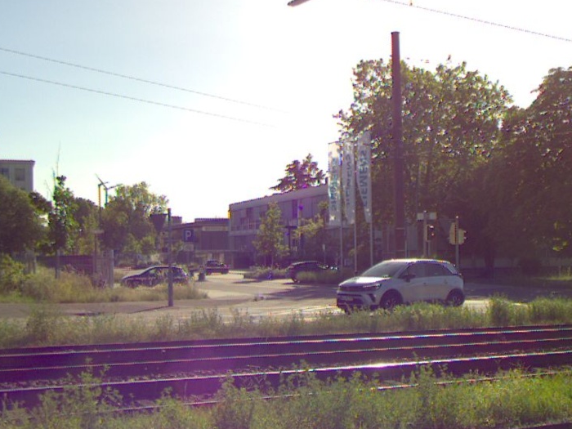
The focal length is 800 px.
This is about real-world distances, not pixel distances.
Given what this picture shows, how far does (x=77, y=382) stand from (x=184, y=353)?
3.89m

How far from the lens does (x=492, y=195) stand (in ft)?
161

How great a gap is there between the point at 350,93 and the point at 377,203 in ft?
32.8

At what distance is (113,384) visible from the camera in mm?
8533

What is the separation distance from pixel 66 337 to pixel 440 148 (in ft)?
165

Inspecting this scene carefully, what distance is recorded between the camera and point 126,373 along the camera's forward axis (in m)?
9.34

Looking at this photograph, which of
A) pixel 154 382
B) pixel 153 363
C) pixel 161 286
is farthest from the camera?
pixel 161 286

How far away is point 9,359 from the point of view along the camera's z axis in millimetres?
10928

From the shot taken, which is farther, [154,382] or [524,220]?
[524,220]

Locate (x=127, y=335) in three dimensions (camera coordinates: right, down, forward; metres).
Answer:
(-2.54, 1.86, 12.81)

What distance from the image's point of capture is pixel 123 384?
8.63 m

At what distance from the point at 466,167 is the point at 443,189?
240cm

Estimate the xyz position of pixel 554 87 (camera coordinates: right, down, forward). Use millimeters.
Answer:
(15839, -7222, 48036)

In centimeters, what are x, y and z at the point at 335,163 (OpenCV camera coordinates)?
(360, -352, 5933)

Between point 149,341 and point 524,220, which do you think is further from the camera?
point 524,220

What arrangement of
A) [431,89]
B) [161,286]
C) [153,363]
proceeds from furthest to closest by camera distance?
[431,89], [161,286], [153,363]

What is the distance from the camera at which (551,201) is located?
45.5 m

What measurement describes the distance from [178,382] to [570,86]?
44.6 m

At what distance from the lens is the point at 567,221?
1802 inches

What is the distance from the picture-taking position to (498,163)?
50191mm

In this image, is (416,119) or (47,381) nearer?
(47,381)

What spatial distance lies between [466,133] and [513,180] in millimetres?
15895

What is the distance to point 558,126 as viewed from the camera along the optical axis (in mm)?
46692
